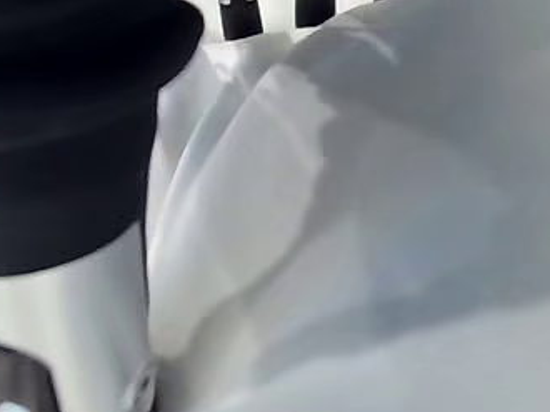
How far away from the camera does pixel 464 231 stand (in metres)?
0.100

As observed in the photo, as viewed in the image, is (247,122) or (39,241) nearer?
(39,241)

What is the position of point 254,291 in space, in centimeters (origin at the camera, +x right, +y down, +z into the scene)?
(-0.4, 1.6, 10.2)

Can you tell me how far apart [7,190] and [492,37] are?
10.9 cm

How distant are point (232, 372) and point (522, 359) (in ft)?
0.156

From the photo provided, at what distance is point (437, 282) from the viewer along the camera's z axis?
97mm

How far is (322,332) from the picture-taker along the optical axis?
95 mm

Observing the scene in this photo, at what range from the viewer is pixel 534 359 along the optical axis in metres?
0.089

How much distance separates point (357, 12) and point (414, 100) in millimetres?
31

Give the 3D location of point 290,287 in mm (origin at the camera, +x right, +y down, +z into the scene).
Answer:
(3, 15, 100)

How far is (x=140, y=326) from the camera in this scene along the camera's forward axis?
0.270 ft

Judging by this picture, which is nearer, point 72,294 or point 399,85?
point 72,294

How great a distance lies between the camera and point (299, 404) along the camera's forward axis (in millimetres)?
89

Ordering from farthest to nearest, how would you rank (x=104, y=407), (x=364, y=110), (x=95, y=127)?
(x=364, y=110), (x=104, y=407), (x=95, y=127)

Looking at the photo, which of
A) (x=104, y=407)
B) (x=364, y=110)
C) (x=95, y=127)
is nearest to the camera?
(x=95, y=127)

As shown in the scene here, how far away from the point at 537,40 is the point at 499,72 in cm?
1.4

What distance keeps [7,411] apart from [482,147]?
0.315 ft

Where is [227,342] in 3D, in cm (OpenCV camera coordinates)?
(-0.9, 2.5, 9.9)

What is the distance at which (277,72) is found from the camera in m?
0.125

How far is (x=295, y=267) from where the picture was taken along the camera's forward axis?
10.2 cm

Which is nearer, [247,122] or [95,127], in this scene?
[95,127]

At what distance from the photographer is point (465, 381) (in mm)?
88
